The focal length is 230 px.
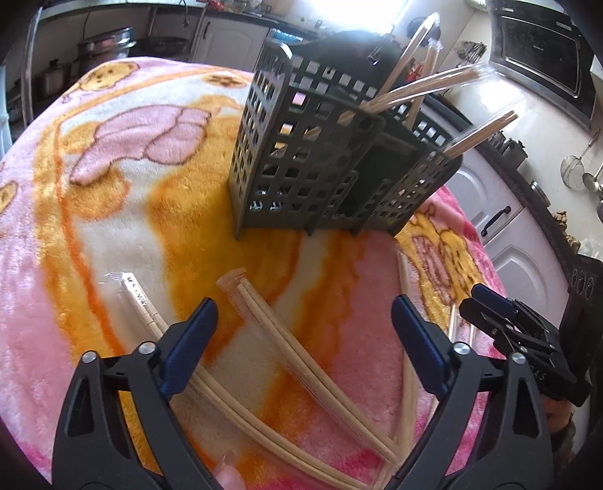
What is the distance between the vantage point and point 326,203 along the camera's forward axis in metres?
0.163

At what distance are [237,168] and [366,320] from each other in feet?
0.479

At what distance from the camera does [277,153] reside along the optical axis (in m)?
0.119

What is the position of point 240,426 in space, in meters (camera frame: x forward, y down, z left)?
(0.086, 0.093, 0.030)

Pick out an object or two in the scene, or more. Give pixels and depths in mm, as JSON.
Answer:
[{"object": "dark caddy", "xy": [302, 170], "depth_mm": 133}, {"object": "pink blanket", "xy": [112, 188], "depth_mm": 133}]

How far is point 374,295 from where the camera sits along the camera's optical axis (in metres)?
0.175

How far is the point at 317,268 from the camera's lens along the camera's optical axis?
6.65 inches

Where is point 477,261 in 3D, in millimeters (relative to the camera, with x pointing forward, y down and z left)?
(311, 36, -299)

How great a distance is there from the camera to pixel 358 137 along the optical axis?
12.2 centimetres

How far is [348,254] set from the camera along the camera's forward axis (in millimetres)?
191

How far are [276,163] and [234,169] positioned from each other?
6.0 centimetres

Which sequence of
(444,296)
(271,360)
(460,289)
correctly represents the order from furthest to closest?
(460,289) > (444,296) > (271,360)

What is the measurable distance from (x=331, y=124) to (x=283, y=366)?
134 millimetres

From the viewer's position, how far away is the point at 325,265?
17.4cm

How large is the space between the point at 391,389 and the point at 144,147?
0.288 metres

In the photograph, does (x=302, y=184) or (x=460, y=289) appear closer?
(x=302, y=184)

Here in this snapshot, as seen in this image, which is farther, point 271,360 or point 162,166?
point 162,166

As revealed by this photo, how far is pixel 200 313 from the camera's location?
0.306ft
